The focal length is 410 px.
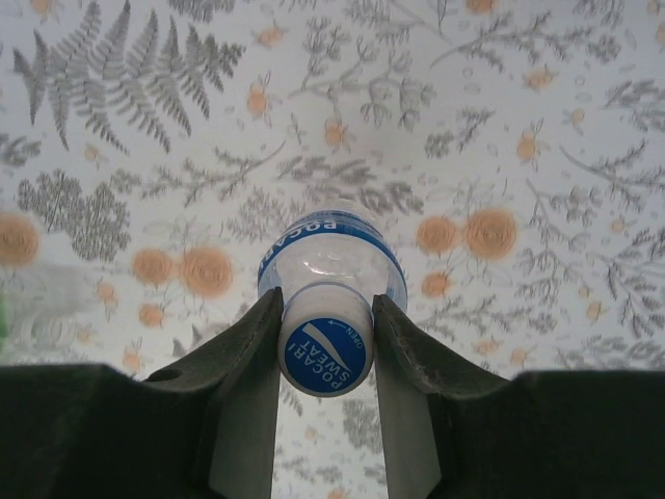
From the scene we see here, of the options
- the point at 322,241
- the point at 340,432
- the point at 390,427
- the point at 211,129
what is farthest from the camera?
the point at 340,432

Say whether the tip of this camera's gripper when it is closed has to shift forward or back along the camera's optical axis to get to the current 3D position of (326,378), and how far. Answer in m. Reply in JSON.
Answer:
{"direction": "back", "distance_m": 0.023}

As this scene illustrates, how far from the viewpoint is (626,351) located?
0.33 meters

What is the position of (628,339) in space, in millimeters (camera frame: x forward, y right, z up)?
(326, 236, -74)

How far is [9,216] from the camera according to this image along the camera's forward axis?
11.79 inches

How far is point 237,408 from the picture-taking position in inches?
2.89

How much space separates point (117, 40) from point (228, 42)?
0.246 feet

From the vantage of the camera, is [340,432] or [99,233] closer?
[99,233]

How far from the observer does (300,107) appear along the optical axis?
0.939ft

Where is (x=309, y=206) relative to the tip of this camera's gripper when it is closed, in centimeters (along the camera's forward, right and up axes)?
(15.1, -1.7, 5.0)

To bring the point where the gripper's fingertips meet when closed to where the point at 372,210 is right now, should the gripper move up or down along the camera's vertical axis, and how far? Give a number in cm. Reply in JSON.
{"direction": "up", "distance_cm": 4.7}

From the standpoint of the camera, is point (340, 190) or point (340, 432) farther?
point (340, 432)

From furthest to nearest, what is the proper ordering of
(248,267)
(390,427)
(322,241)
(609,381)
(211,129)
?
(248,267)
(211,129)
(322,241)
(390,427)
(609,381)

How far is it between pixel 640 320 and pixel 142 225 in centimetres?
39.4

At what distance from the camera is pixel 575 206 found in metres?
0.30

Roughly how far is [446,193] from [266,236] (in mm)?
136

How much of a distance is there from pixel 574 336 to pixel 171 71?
0.36 meters

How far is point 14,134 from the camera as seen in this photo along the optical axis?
0.944 feet

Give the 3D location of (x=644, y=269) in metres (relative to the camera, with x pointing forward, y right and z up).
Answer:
(0.314, 0.241, -0.017)

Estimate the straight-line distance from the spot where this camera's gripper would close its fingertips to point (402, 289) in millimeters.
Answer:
39

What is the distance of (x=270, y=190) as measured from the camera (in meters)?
0.30

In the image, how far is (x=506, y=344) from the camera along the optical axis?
12.81 inches

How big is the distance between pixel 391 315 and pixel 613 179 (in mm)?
272

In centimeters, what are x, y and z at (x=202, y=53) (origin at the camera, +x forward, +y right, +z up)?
(27.8, -9.1, 13.3)

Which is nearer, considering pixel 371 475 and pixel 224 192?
pixel 224 192

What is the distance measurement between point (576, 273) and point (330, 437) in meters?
0.24

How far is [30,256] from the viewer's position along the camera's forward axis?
12.04 inches
